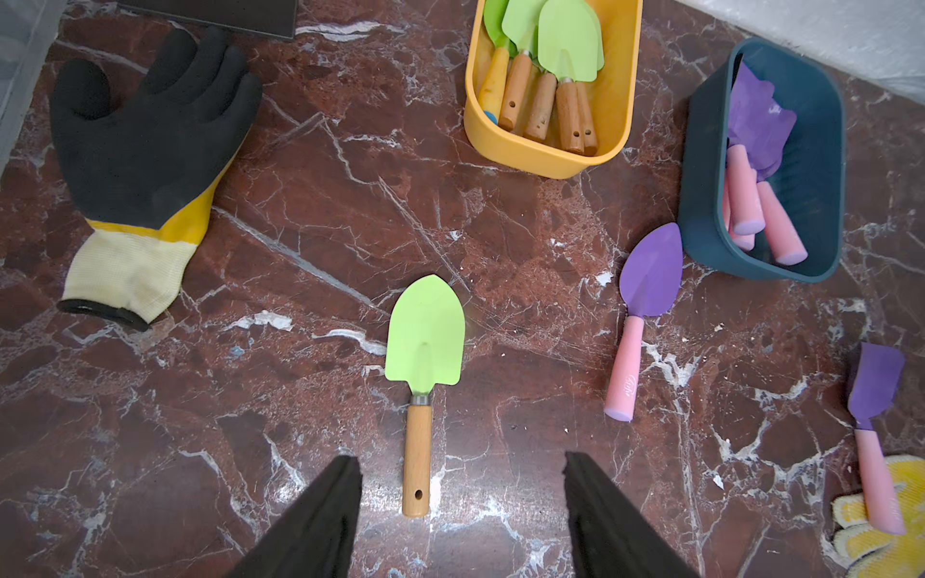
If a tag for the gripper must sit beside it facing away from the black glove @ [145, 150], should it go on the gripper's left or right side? Right.
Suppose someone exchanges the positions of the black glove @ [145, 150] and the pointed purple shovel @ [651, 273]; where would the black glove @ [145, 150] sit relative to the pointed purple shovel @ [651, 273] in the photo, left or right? Right.
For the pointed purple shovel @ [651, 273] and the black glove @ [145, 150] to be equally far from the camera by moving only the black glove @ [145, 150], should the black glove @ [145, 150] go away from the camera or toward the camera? Away from the camera.
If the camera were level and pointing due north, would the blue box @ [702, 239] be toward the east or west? East.
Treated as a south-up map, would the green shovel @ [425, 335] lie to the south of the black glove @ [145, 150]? No.
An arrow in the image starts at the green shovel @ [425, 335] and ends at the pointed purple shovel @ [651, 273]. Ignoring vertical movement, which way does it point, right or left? Right.
